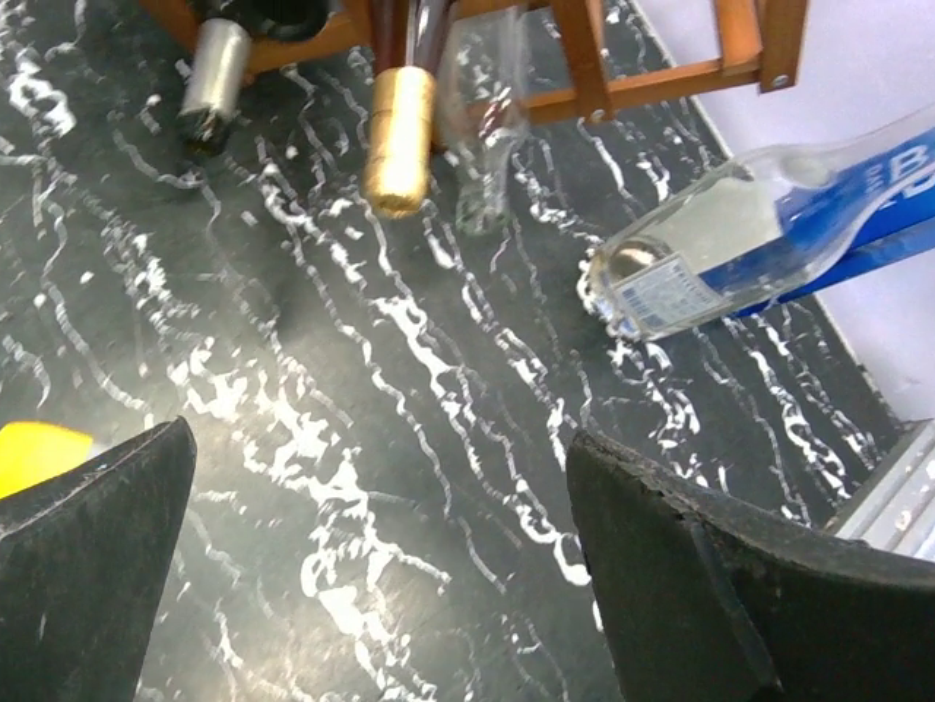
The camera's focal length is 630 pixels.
Input: What advance is still needed to bring the fingertips level with the bottle seen at (411,51)?
Options: 5.7 in | 12.7 in | 8.5 in
Output: 8.5 in
Input: find the forward offset of the rack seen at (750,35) from the fingertips along the approach axis
Options: 55.8 in | 11.8 in | 121.3 in | 25.6 in
Output: 11.8 in
Input: Which side of the fingers is the bottle seen at (411,51) on, and how far over?
Output: 0.6 in to the right.
Input: How far should you strafe to line up with the rack?
Options: 8.6 in to the right | 8.6 in to the left
Output: 8.6 in to the right
